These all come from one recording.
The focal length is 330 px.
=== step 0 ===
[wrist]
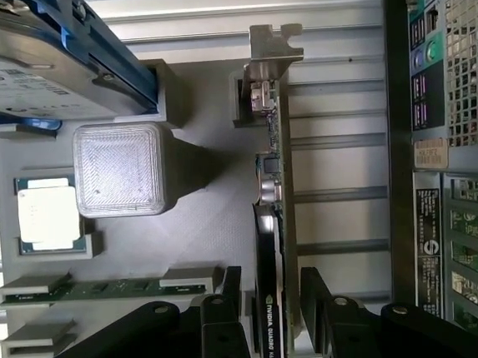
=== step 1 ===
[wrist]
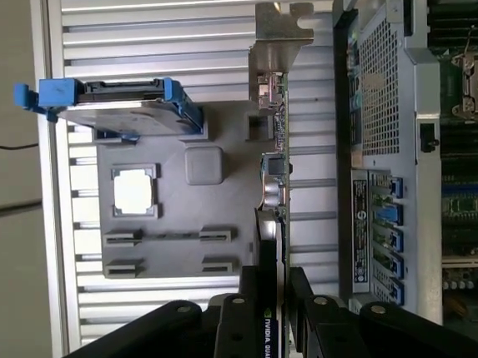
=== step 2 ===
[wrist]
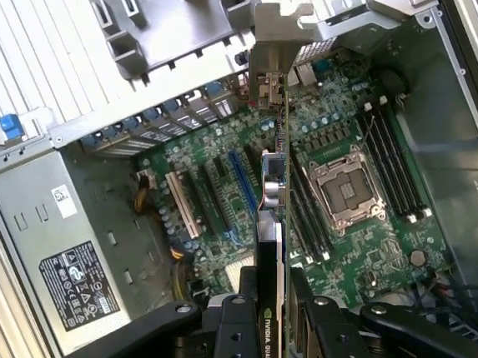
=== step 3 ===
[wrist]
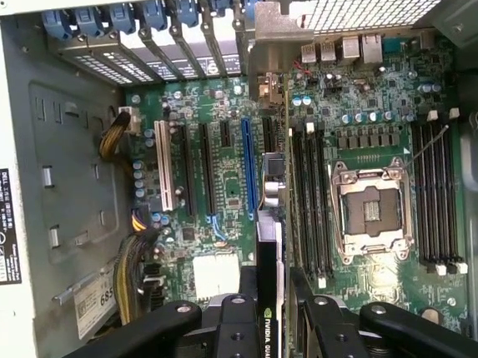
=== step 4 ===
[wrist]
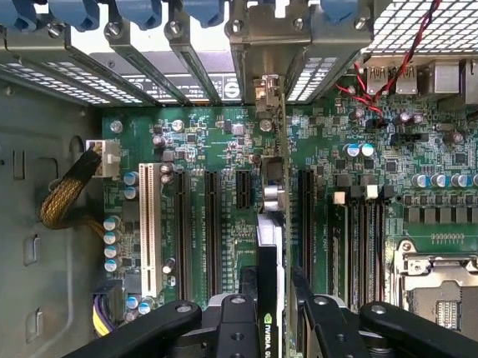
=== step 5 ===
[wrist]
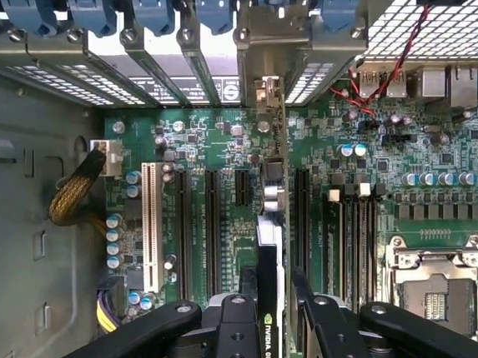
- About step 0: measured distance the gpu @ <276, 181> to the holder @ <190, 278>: 0.099 m.
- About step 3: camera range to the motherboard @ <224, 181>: 0.323 m.
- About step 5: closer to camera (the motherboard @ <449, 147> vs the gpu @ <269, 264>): The gpu.
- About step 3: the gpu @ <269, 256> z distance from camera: 0.147 m.
